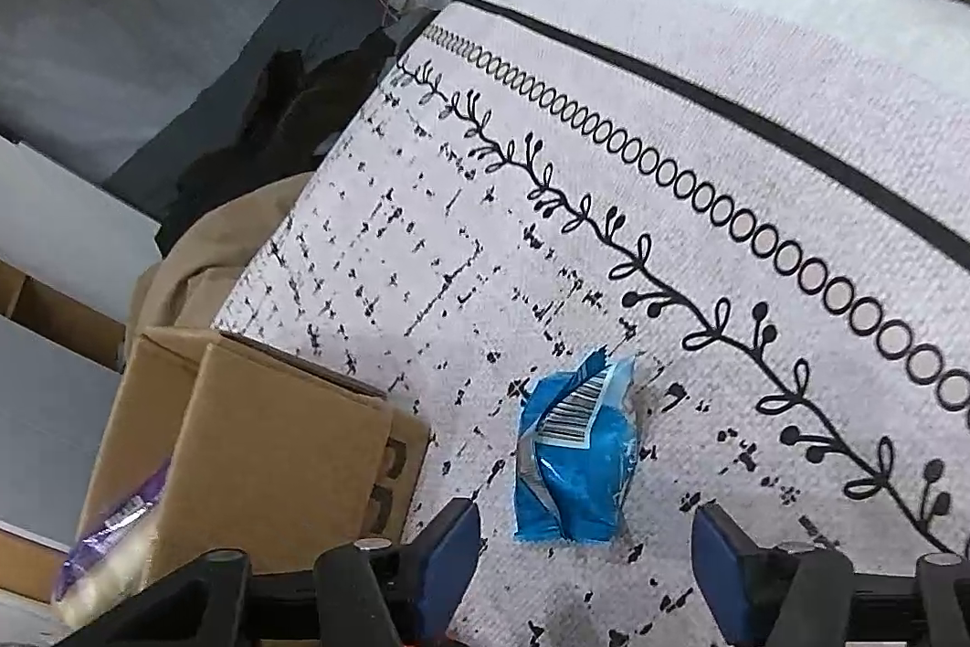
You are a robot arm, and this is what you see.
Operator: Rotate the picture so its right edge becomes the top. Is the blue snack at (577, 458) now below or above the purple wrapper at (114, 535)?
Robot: above
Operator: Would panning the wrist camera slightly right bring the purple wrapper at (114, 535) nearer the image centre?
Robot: no
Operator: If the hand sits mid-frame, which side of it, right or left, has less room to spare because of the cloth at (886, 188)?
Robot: right
